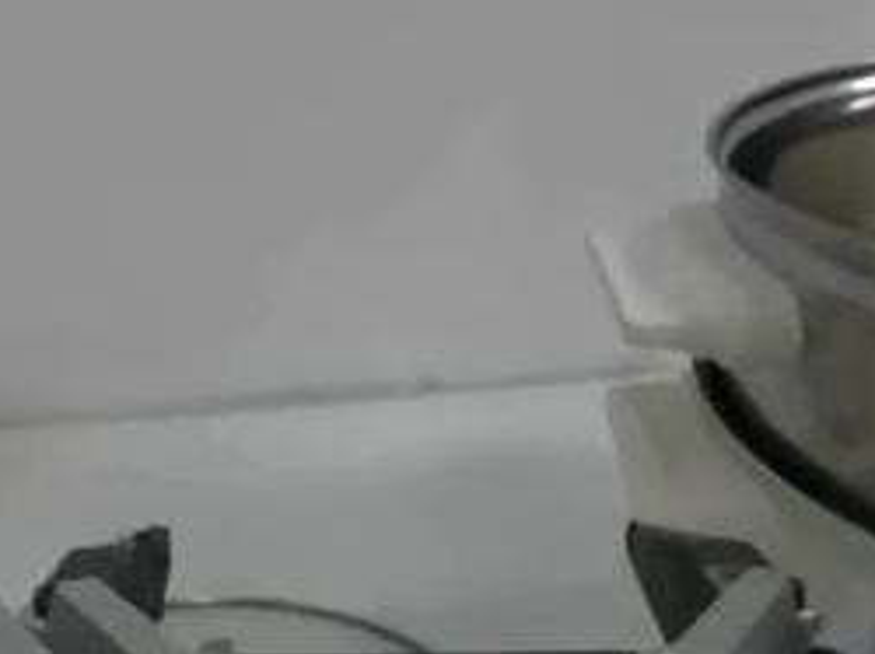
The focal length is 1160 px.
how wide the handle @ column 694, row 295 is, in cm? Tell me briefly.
4.1 cm wide.
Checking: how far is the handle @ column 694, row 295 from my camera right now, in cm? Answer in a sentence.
I'd say 30.9 cm.
